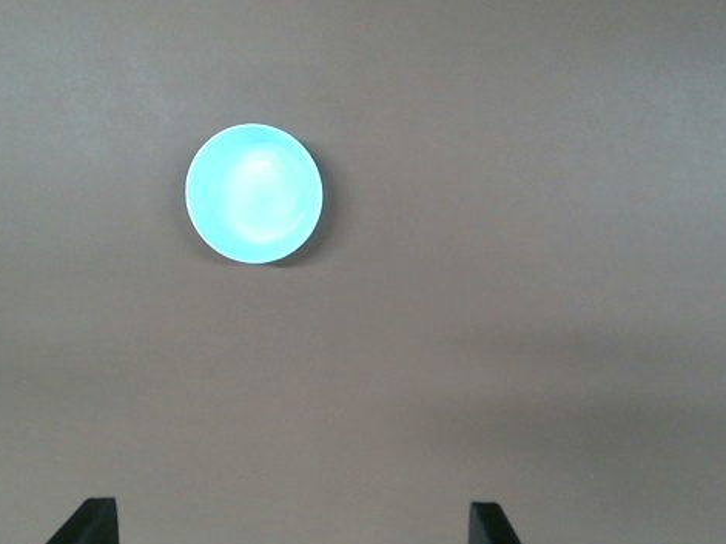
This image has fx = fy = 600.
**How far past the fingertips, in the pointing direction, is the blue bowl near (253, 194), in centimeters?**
40.9 cm

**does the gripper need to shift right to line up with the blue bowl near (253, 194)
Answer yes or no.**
No

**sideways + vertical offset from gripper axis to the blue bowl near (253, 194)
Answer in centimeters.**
Left by 6.4 cm; up by 11.0 cm

